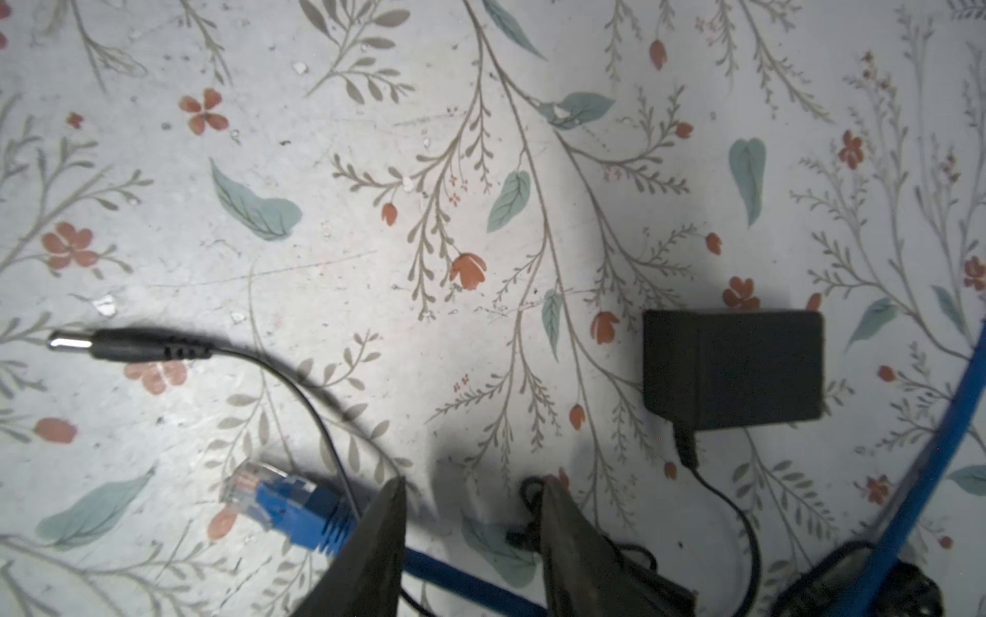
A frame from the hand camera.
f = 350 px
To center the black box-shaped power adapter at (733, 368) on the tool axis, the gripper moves 8.2 cm to the right and 2.2 cm up.
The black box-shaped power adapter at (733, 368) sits 8.8 cm from the gripper's fingertips.
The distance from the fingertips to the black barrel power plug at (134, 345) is 9.9 cm.
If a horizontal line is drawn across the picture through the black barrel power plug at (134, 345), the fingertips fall below it.
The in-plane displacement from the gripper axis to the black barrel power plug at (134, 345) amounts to 9.1 cm to the left and 3.5 cm up.
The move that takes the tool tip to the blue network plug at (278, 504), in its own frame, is 5.5 cm to the left, 0.6 cm down and 0.3 cm forward.
